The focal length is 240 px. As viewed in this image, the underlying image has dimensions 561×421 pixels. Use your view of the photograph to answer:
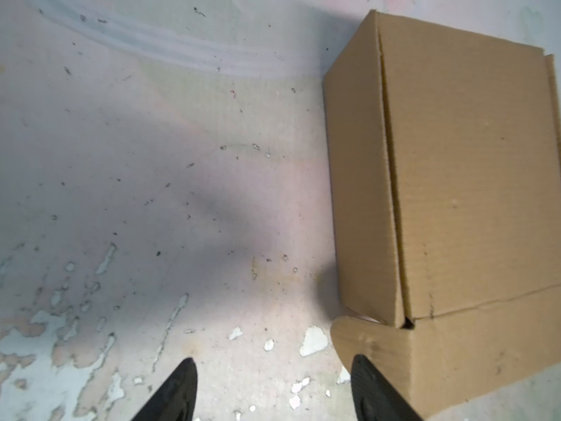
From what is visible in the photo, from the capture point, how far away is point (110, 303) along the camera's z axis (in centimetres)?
12.2

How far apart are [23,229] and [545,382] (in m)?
0.44

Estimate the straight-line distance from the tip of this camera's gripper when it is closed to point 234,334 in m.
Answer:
0.06

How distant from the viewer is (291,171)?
0.17 m

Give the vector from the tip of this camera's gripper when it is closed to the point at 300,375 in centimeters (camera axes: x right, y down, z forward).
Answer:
(1.7, 4.6, 6.2)

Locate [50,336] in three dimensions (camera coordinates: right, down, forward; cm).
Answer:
(-11.8, 6.0, 11.2)

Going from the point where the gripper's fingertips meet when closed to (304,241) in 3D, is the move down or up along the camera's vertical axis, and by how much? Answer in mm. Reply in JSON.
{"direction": "up", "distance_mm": 37}

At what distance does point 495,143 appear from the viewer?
153 millimetres

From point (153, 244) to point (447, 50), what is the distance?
0.20 meters

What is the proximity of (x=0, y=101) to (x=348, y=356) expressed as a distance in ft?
0.75

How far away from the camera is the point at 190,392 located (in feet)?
0.26

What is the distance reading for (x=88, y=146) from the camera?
12.9 centimetres

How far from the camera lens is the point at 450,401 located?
12.3cm

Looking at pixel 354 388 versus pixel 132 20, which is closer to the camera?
pixel 354 388

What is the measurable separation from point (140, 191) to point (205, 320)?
0.08 m

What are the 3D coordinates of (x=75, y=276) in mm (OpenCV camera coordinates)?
(-109, 33, 119)

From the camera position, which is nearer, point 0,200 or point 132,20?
point 0,200

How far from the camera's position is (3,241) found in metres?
0.11

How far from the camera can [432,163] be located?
0.440 feet

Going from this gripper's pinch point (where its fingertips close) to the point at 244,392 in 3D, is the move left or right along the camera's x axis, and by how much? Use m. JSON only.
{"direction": "left", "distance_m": 0.018}

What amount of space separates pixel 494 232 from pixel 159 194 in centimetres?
20.0

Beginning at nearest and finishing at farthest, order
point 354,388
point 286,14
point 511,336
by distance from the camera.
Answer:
1. point 354,388
2. point 511,336
3. point 286,14

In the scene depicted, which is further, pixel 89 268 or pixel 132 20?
pixel 132 20

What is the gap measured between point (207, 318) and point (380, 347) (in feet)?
0.32

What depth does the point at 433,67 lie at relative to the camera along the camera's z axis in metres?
0.14

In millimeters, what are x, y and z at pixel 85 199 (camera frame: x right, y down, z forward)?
(-106, -5, 125)

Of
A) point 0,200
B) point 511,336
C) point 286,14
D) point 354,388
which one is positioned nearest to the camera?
point 354,388
